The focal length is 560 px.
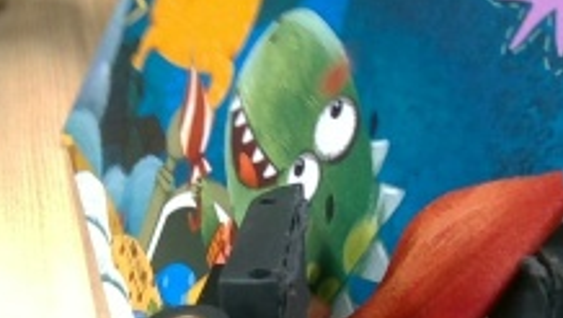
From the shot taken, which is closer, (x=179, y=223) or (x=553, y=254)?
(x=553, y=254)

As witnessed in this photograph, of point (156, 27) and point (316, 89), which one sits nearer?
point (316, 89)

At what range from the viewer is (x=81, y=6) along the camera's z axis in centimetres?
38.4

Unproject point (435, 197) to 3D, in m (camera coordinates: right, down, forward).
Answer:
(0.023, 0.006, 0.081)

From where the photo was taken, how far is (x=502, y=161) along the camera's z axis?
0.074 m

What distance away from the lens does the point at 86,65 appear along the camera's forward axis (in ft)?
1.080

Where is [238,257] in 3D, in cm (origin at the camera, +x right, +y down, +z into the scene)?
(-0.5, 1.3, 7.4)

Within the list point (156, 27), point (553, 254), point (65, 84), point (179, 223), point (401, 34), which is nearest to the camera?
point (553, 254)

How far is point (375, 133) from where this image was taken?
93 millimetres

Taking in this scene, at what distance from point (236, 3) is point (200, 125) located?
3.7 centimetres

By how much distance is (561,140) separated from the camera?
77 millimetres

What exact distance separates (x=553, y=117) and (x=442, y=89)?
0.65 inches

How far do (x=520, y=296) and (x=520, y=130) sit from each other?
2.2 cm

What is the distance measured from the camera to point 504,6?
78 millimetres

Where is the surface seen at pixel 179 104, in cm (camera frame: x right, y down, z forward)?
(-3.1, -1.7, 18.3)

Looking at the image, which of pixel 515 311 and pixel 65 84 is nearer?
pixel 515 311

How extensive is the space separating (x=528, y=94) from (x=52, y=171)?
0.766 feet

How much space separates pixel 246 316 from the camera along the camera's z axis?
6.7 cm

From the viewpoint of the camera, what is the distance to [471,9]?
8.2 cm

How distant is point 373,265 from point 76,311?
0.152 metres

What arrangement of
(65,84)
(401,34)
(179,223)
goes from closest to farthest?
(401,34) < (179,223) < (65,84)

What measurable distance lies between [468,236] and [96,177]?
18.1cm

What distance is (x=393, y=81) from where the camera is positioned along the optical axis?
0.093 metres
